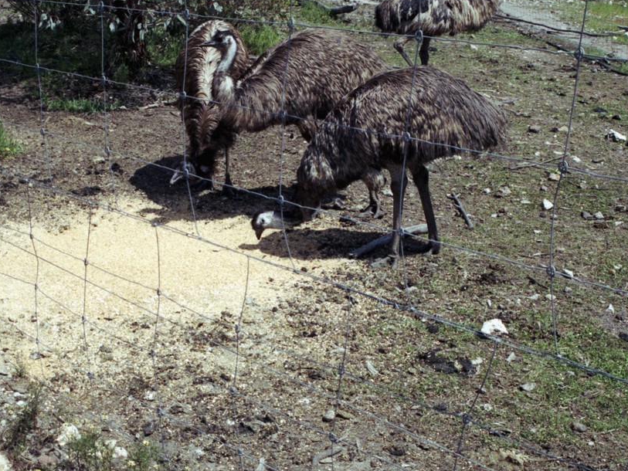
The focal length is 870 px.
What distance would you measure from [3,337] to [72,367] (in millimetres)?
521

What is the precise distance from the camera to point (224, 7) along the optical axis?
10.9 m

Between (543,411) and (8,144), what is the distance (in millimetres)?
5729

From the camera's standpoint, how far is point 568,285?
242 inches

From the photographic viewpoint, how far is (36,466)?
4.06 metres

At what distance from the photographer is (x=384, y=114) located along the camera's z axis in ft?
19.9

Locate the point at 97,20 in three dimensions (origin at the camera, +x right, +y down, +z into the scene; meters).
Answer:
(-2.77, -2.75, 11.06)

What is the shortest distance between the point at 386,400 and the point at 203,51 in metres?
4.18

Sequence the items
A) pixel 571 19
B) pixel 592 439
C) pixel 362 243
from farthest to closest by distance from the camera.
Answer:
pixel 571 19 > pixel 362 243 > pixel 592 439

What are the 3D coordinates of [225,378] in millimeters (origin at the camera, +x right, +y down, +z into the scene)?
(-512, 824, 5029)

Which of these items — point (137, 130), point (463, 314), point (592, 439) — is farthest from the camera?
point (137, 130)

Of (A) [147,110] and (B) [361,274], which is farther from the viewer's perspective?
(A) [147,110]

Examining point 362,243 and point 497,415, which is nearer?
point 497,415

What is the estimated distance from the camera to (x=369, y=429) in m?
4.63

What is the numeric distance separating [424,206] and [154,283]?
2.04 metres

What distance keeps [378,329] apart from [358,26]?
862cm

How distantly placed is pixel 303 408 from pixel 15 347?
1771mm

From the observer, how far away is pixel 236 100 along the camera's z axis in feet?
23.9

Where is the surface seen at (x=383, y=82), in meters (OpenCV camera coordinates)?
(0.49, -1.09, 6.18)

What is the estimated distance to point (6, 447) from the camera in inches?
163

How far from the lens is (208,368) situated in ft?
16.8

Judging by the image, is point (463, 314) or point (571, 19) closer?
point (463, 314)

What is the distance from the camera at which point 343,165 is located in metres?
6.31
